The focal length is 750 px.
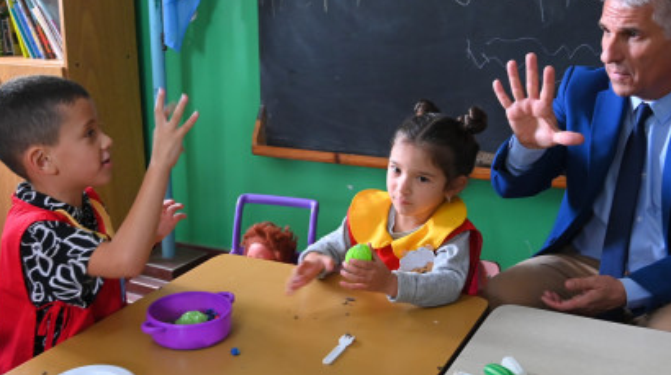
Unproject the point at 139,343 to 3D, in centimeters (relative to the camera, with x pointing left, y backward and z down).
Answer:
(35, -133, 28)

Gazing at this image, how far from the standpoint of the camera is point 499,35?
294cm

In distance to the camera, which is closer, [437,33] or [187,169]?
[437,33]

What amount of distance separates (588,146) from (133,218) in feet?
4.34

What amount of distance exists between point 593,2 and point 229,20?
1619 millimetres

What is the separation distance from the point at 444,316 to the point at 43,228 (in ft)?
2.60

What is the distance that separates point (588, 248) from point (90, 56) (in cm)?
230

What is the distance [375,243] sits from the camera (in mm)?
1789

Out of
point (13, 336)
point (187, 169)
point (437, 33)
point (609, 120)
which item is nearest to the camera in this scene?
point (13, 336)

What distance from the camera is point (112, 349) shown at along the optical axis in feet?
4.29

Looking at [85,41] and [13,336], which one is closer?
[13,336]

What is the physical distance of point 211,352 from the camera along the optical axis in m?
1.30

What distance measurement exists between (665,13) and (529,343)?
1.02 meters

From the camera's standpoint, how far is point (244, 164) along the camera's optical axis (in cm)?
368

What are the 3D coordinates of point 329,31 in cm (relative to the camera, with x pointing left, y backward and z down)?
(2, -325, -67)

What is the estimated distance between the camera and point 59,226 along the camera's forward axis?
1.44 metres

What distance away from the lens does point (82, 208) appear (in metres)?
1.63

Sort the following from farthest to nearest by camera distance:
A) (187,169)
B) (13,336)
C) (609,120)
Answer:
(187,169)
(609,120)
(13,336)

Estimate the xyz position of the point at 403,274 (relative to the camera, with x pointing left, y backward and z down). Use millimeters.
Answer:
(-135, -1493, 172)

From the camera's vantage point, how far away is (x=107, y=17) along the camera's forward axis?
3451 mm

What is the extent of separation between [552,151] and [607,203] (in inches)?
8.5

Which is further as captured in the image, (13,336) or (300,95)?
(300,95)

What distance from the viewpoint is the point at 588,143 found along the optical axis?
2.13 meters
